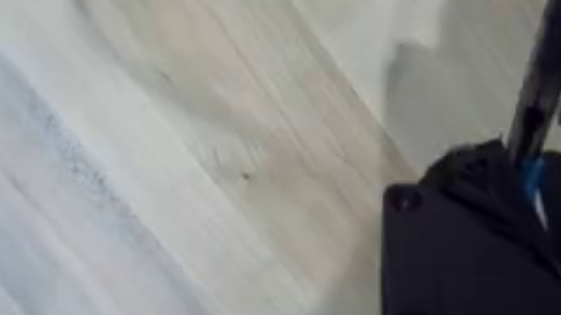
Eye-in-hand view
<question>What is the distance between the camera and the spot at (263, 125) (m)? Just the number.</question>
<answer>0.340</answer>
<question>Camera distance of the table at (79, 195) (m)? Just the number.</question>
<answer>0.367</answer>
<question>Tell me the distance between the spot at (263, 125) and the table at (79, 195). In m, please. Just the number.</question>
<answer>0.109</answer>
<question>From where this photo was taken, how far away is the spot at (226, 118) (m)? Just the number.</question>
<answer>0.342</answer>
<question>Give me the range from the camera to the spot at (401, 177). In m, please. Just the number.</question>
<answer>0.336</answer>
